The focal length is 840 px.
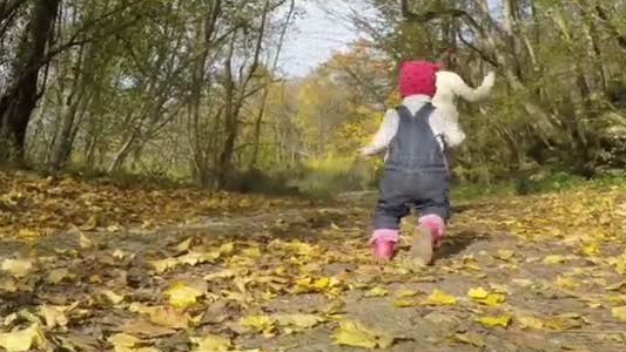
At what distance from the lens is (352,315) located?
3.66 meters

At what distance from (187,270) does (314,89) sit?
193ft

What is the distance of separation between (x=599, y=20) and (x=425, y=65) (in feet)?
35.2

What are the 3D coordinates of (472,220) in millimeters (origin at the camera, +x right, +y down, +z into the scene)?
(1809, 499, 9432)

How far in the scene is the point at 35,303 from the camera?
12.0 feet

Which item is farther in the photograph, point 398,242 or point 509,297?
point 398,242

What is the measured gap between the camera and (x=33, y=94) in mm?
14560

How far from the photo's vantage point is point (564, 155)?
20.2m

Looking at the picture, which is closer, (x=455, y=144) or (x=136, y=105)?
(x=455, y=144)

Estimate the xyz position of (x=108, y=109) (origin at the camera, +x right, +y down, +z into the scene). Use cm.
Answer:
(-588, -191, 2412)

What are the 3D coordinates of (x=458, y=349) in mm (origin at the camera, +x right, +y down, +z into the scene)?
(542, 645, 3100)

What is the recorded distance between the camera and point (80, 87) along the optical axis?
20.2m

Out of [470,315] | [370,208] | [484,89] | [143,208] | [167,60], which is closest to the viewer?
[470,315]

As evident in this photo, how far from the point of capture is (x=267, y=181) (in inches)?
1085

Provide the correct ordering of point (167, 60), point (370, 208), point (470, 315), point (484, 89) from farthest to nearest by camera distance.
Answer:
point (167, 60)
point (370, 208)
point (484, 89)
point (470, 315)

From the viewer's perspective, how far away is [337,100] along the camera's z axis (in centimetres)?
5868

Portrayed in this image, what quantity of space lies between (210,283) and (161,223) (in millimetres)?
3978

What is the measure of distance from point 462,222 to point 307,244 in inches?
135

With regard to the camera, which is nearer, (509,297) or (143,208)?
(509,297)

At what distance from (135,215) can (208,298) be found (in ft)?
17.4

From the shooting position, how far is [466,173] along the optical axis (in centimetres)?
2498

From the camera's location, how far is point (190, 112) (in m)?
27.4

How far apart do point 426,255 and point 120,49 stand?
1375 cm
